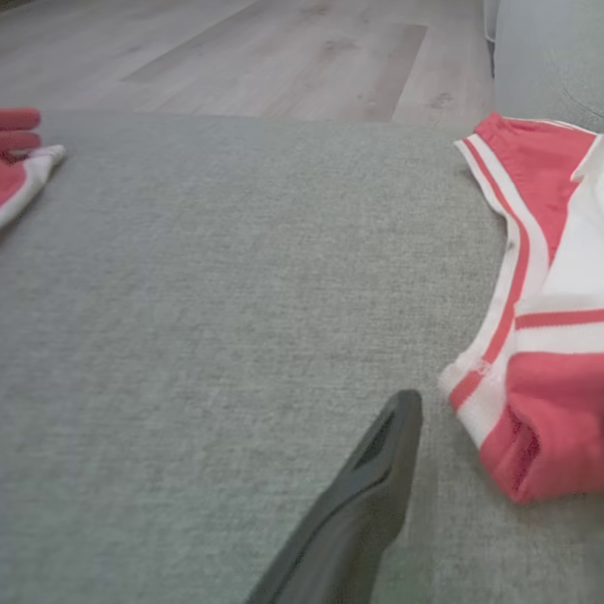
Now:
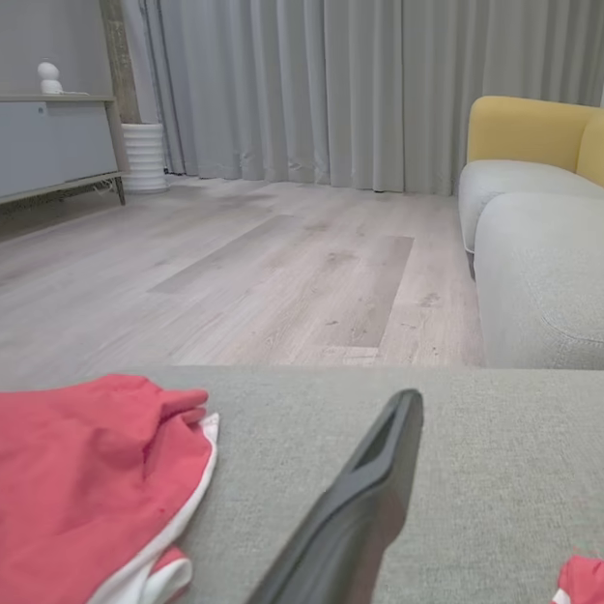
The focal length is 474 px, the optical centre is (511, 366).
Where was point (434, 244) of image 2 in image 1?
[451, 35]
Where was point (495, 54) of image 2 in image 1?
out of view
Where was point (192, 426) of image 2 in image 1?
[12, 156]
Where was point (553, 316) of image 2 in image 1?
[577, 87]
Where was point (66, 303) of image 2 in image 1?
[32, 94]
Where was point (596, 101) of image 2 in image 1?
out of view
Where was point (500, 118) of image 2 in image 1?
out of view
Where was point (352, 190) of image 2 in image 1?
out of view
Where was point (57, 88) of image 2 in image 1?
out of view
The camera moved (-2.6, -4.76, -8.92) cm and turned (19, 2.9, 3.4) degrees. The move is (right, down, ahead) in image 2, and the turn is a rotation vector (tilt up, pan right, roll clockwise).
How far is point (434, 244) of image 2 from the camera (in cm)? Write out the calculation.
Same point in image 1: (451, 35)
Lens distortion: too large to triangulate
Depth ≈ 215.6 cm
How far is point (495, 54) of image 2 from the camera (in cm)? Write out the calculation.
Same point in image 1: out of view, so can't triangulate
Depth ≈ 313.2 cm
